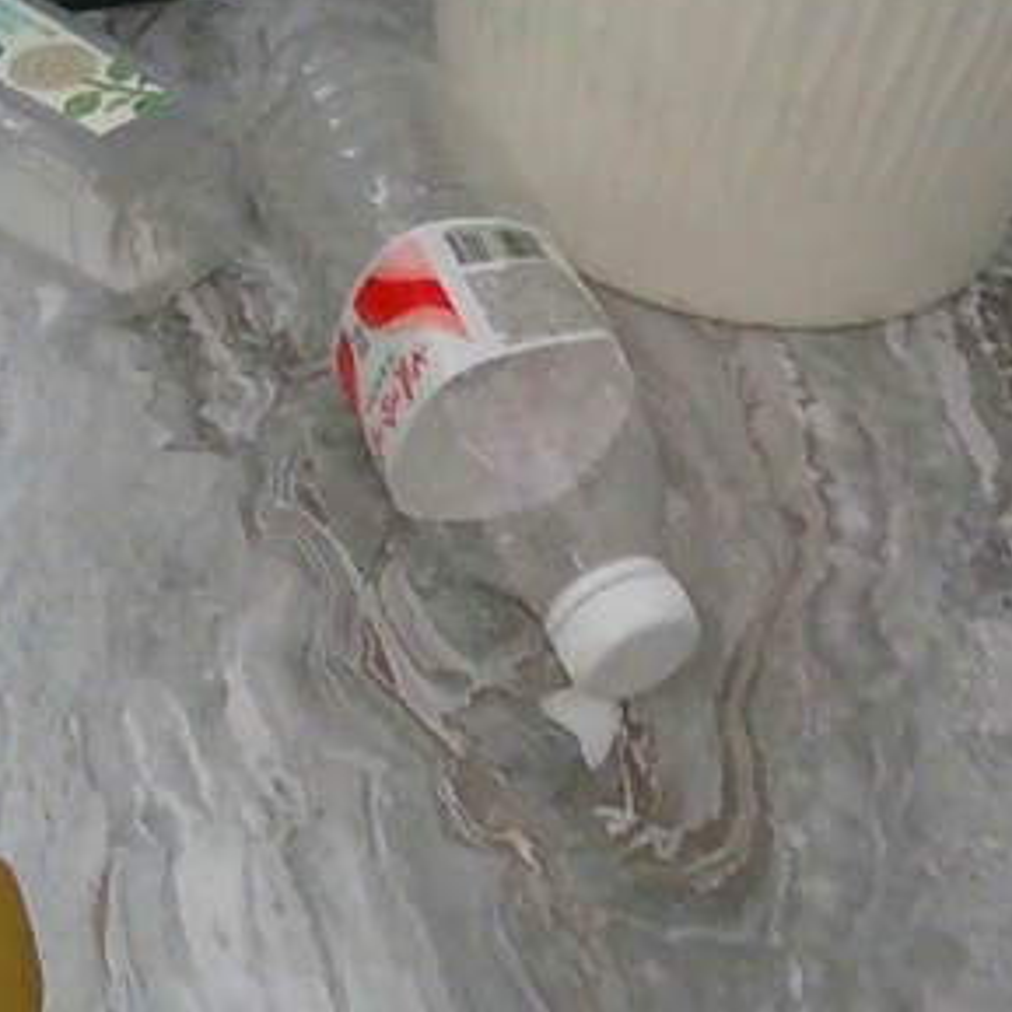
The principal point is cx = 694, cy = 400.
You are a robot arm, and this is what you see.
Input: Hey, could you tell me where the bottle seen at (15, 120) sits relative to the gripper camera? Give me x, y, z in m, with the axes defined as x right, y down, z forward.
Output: [-0.179, -0.074, 0.358]
